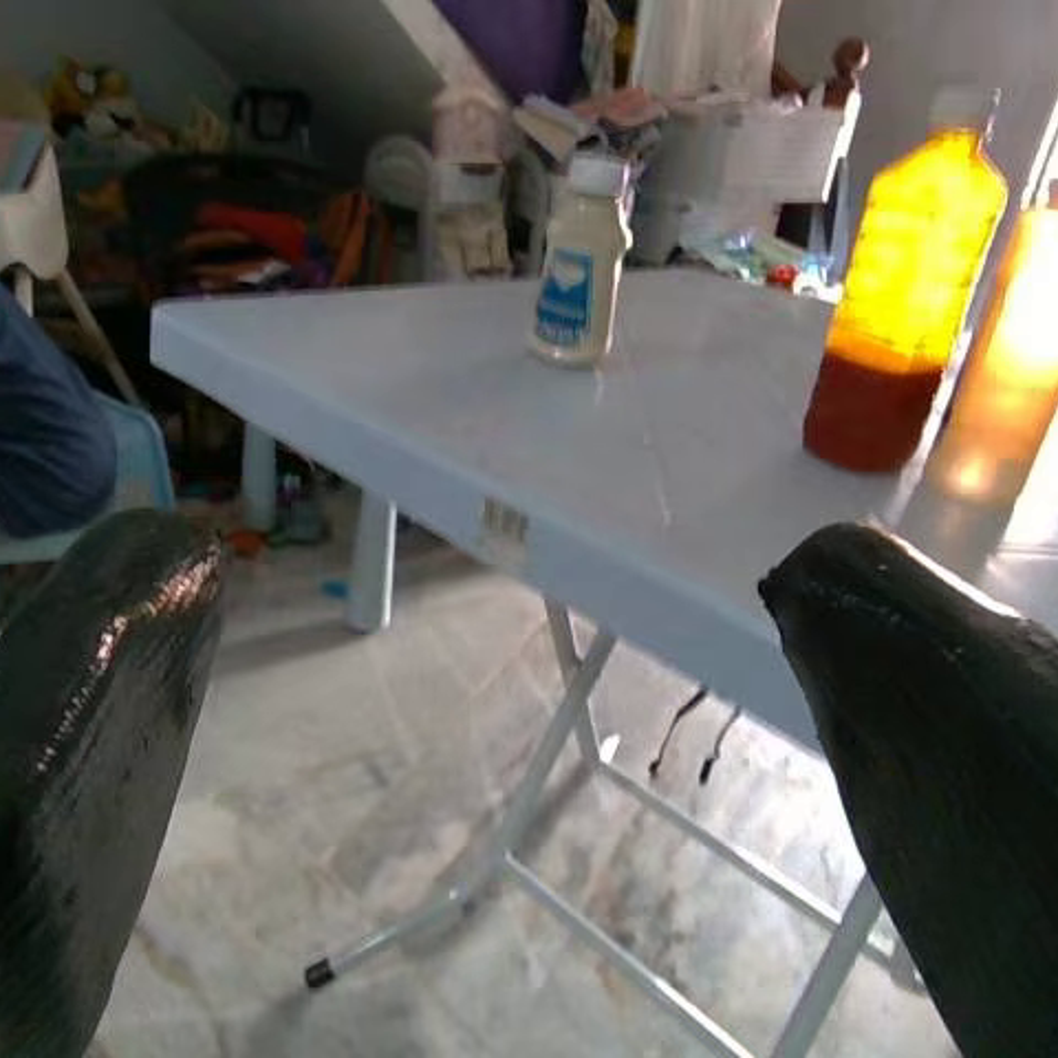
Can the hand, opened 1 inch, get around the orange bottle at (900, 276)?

No

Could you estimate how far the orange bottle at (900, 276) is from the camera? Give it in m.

Around 0.474 metres

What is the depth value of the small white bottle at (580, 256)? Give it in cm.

Around 61.4 centimetres

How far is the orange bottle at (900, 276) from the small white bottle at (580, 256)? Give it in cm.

Around 20.9 centimetres

